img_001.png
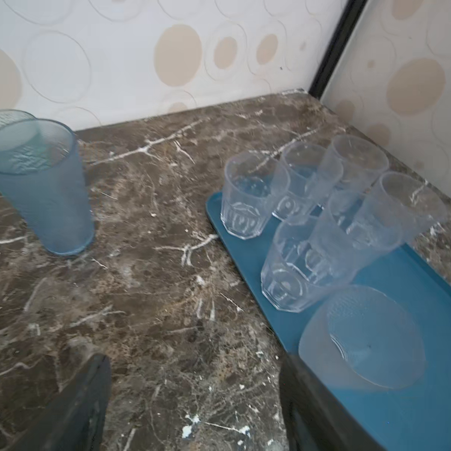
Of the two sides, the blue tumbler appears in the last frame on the left.
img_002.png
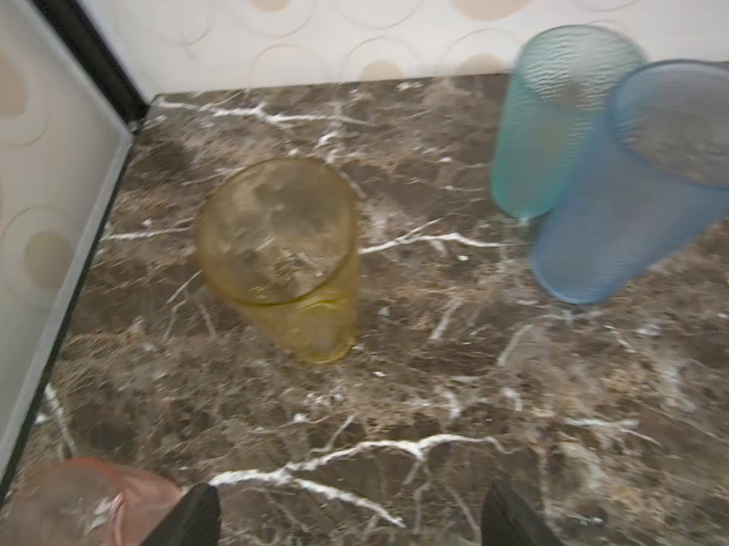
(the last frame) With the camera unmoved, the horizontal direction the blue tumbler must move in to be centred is left.
